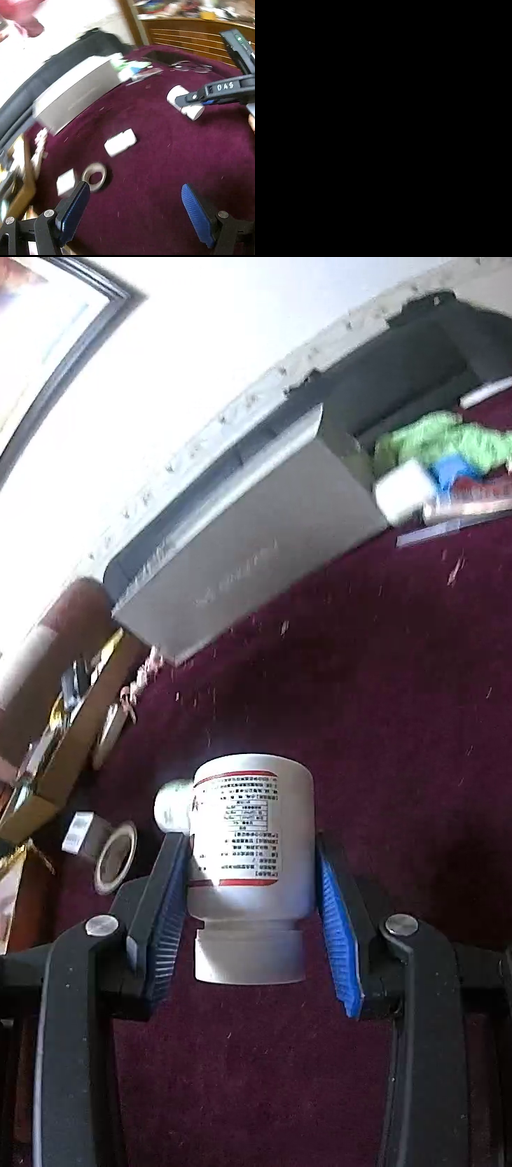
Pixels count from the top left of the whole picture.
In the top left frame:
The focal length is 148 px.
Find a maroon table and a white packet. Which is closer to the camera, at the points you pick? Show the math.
Maroon table: at (185, 171), depth ≈ 24.9 cm
White packet: at (120, 142), depth ≈ 29.4 cm
Depths: 24.9 < 29.4
Closer to the camera: maroon table
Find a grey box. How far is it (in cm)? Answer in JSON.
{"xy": [75, 94], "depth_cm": 39.7}
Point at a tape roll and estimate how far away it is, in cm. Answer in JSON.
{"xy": [95, 176], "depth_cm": 30.3}
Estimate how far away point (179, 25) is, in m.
0.78
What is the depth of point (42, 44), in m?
1.01
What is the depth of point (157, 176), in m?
0.26
